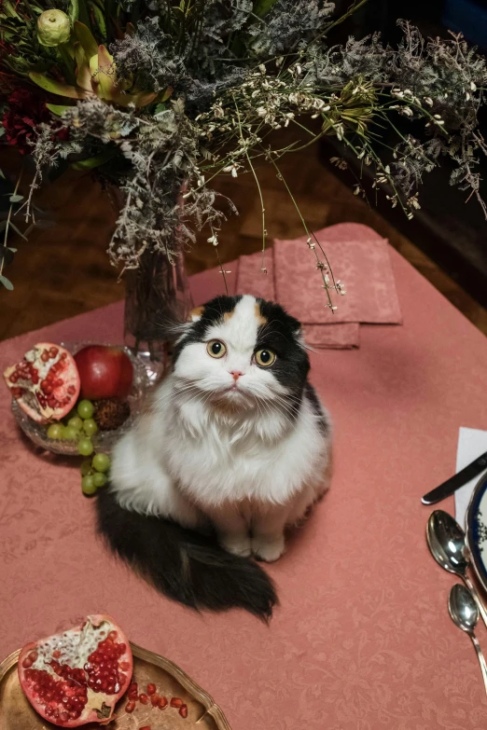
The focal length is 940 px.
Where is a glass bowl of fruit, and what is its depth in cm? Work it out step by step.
Position in the image: (76, 394)
Opposite edges: (13, 400), (149, 389)
Span in the image = √((149 − 13)² + (400 − 389)²) = 136 px
Actual span ≈ 17.9 cm
Depth = focal length × actual span ÷ span in the image = 940 × 17.9 ÷ 136 = 123.7 cm
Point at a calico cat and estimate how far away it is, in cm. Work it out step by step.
Position in the image: (220, 458)
Opposite edges: (181, 600), (265, 301)
Span in the image = √((265 − 181)² + (600 − 301)²) = 311 px
Actual span ≈ 35.6 cm
Depth = focal length × actual span ÷ span in the image = 940 × 35.6 ÷ 311 = 107.6 cm
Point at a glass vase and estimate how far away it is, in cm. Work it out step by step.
Position in the image: (156, 309)
Opposite edges: (151, 382), (160, 253)
Span in the image = √((160 − 151)² + (382 − 253)²) = 129 px
Actual span ≈ 17.5 cm
Depth = focal length × actual span ÷ span in the image = 940 × 17.5 ÷ 129 = 127.5 cm
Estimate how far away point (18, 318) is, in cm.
152.7
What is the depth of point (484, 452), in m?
1.268
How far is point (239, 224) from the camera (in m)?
1.707
